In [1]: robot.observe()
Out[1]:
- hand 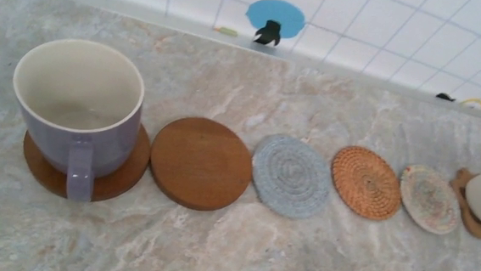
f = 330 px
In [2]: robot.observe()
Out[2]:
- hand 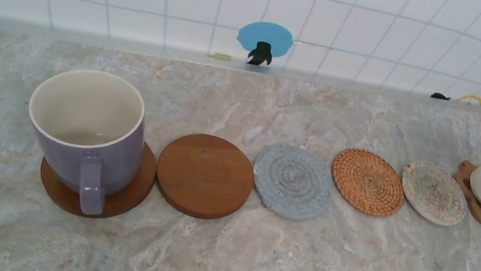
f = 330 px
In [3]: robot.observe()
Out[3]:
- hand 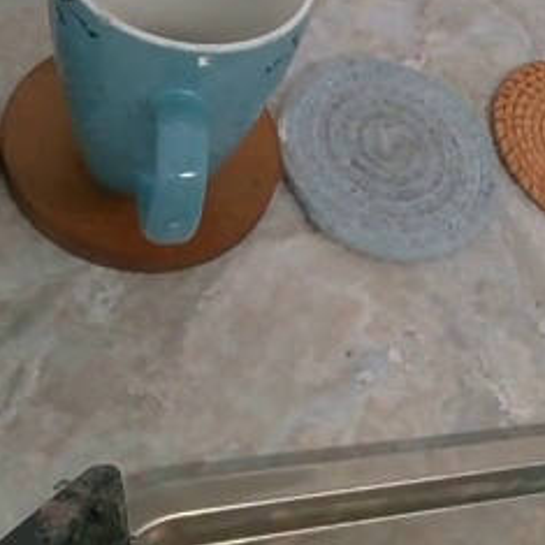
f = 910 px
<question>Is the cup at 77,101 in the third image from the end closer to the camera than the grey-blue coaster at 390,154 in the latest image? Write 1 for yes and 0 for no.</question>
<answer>1</answer>
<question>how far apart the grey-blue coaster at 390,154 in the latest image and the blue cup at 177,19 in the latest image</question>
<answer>about 11.7 centimetres</answer>
